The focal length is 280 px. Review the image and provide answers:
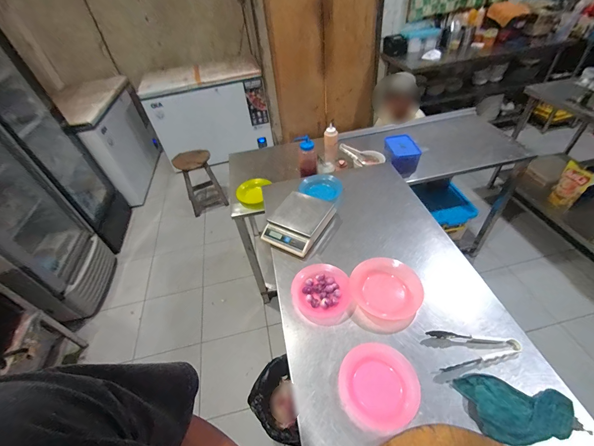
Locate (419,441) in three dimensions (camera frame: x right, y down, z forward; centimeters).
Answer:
(22.0, 39.2, 49.8)

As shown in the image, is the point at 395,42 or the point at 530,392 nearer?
the point at 530,392

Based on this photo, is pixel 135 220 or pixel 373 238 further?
pixel 135 220

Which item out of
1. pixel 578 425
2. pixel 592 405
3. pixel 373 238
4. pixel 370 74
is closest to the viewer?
pixel 578 425

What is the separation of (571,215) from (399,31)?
1.848 m

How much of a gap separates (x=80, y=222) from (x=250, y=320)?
1409 mm

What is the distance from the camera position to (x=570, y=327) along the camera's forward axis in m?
1.513

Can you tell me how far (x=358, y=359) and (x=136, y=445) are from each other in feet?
1.774

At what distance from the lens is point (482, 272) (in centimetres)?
171.8

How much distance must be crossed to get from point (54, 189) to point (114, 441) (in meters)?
2.076

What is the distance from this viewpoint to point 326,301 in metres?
0.784

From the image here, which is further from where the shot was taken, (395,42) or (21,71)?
(395,42)

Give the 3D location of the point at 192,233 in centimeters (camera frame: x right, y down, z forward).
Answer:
(-81.4, 8.1, 218.5)

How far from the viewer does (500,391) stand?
58.0 centimetres

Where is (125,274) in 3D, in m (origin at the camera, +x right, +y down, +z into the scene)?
(-1.202, 0.365, 1.957)

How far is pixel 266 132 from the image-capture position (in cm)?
271.4

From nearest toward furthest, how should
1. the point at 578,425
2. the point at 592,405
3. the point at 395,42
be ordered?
the point at 578,425 < the point at 592,405 < the point at 395,42

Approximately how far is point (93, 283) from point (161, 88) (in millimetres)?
1601

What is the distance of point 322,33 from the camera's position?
2.317m

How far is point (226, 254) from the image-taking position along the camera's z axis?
199.0 cm

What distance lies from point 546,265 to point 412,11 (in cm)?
210.4

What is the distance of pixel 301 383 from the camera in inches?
25.89

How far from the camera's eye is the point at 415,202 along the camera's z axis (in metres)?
1.045
